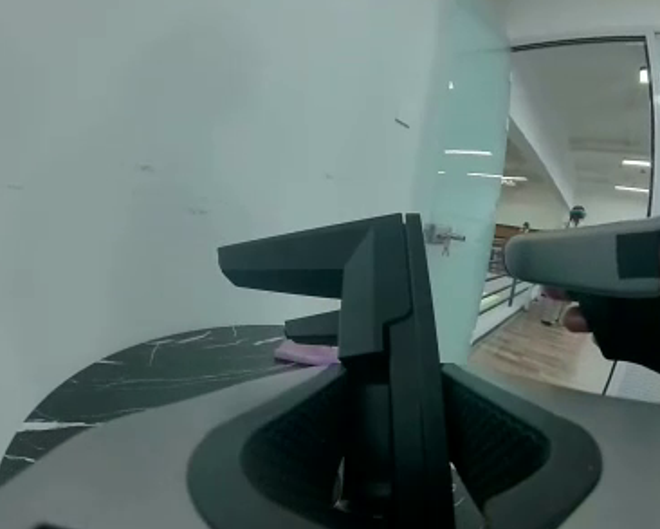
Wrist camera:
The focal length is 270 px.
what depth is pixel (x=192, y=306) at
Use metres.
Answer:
0.657 m
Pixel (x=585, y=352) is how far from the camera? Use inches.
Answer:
89.0 in
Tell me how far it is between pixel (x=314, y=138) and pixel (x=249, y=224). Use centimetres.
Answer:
30.6 cm
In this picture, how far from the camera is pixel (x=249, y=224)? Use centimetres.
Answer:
70.3 cm
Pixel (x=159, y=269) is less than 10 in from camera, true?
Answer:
Nope
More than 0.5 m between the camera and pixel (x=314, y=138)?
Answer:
Yep
